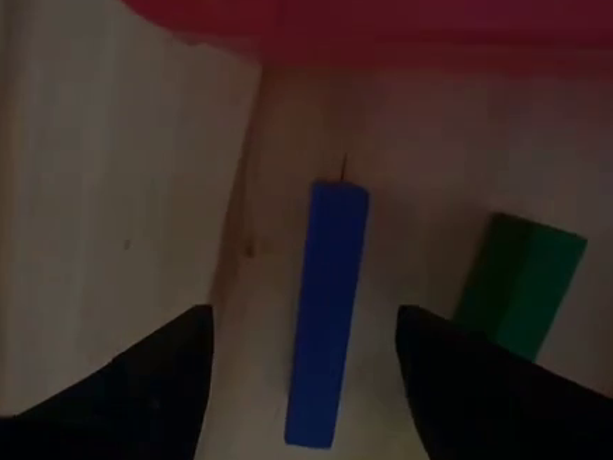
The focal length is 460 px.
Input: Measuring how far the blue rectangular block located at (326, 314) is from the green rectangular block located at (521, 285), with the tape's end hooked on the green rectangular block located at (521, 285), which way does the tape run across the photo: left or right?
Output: Left
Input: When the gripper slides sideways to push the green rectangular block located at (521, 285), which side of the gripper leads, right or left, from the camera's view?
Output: Right
